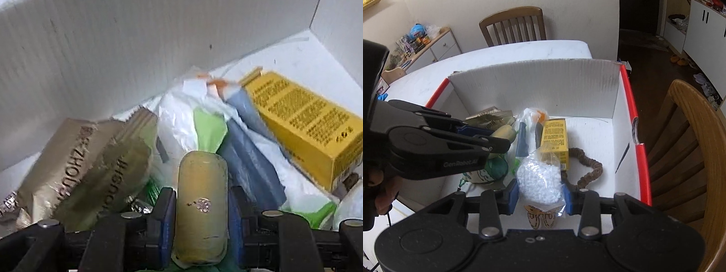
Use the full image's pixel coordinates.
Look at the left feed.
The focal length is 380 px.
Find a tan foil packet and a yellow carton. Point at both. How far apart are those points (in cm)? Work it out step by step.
Tan foil packet: at (89, 174), depth: about 15.9 cm
Yellow carton: at (311, 129), depth: about 17.9 cm
Gap in the image plane: about 10.4 cm
Depth gap = 17.9 - 15.9 = 2.0 cm
Total distance = sqrt(gap in the image plane^2 + depth gap^2) = sqrt(10.4^2 + 2.0^2) = 10.6 cm
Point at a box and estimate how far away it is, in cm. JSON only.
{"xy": [114, 33], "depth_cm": 18.8}
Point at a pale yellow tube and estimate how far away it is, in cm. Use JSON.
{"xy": [203, 210], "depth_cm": 14.7}
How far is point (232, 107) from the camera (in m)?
0.184
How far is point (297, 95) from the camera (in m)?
0.198
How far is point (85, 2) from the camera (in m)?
0.163
